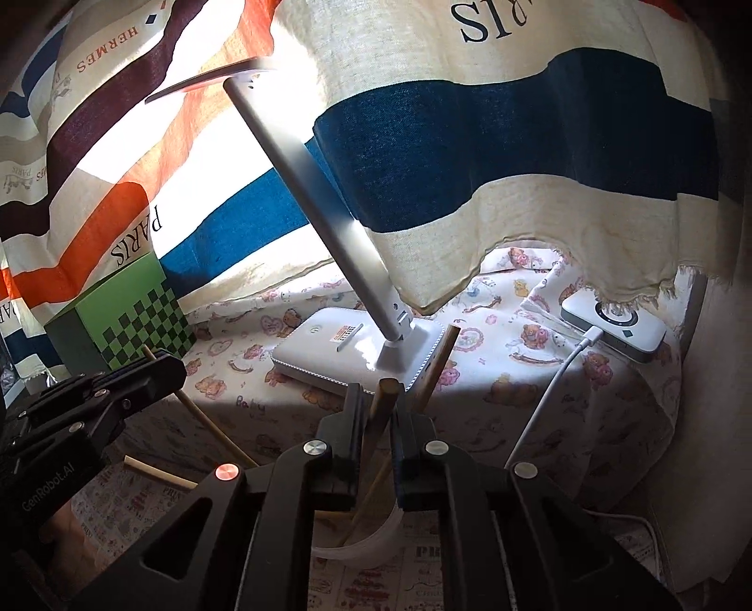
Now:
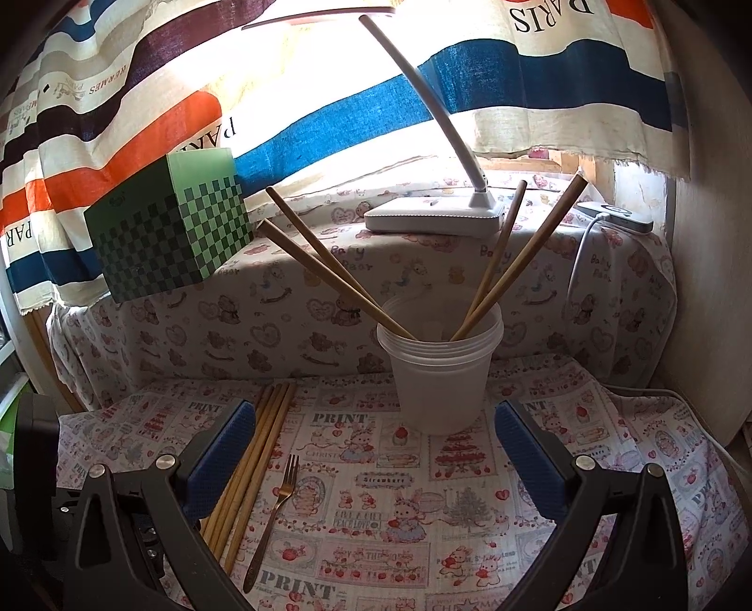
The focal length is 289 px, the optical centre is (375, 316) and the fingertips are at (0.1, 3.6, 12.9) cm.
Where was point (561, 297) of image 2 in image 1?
[511, 444]
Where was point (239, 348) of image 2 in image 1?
[193, 452]
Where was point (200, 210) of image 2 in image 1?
[125, 345]
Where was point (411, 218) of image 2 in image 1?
[309, 376]
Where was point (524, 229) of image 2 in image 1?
[458, 383]
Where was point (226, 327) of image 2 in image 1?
[178, 437]
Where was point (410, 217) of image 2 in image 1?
[307, 374]
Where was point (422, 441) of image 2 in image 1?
[338, 570]
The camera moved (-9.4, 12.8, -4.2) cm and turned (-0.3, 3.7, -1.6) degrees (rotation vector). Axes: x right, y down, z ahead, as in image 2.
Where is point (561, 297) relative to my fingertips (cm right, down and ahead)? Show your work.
Match in image 1: (511, 444)
Lens distortion: too large to triangulate
Depth by eye: about 25.5 cm
Right of the camera: about 19.3 cm
Down from the camera: about -2.0 cm
Offset = (right, down, depth) - fingertips = (19.3, -2.0, 25.5) - (0.1, 3.6, 12.9) = (19.2, -5.6, 12.6) cm
Between the fingers? no
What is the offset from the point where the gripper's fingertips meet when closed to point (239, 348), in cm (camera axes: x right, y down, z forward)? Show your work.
Match in image 1: (193, 452)
Lens distortion: too large to triangulate
Depth by eye: about 31.1 cm
Right of the camera: about -16.0 cm
Down from the camera: about 3.6 cm
Offset = (right, down, depth) - fingertips = (-16.0, 3.6, 31.1) - (0.1, 3.6, 12.9) = (-16.1, 0.0, 18.2) cm
Between the fingers? no
